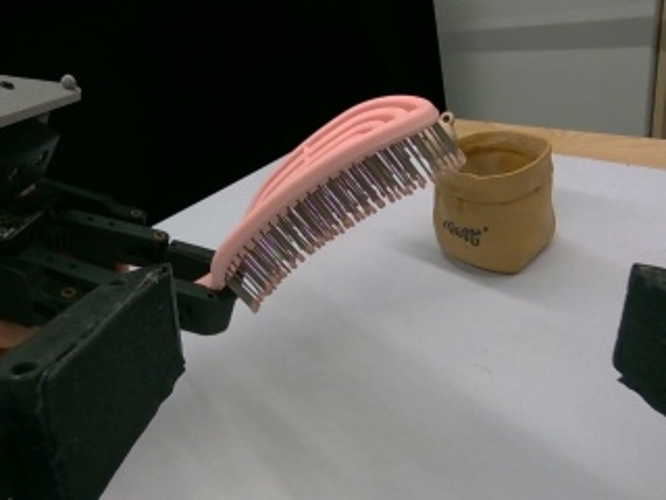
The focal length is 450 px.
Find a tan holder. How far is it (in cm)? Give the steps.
Pixel: (492, 203)
Opposite edges: (433, 203), (550, 203)
Span in the image = 550 − 433 = 117 px
Physical span ≈ 7.5 cm
Distance from the camera = focal length × physical span / span in the image = 450 × 7.5 / 117 = 28.8 cm
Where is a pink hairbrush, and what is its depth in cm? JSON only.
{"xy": [383, 146], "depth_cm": 16.2}
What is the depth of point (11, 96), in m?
0.183
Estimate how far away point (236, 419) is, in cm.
27.0
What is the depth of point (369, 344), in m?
0.290
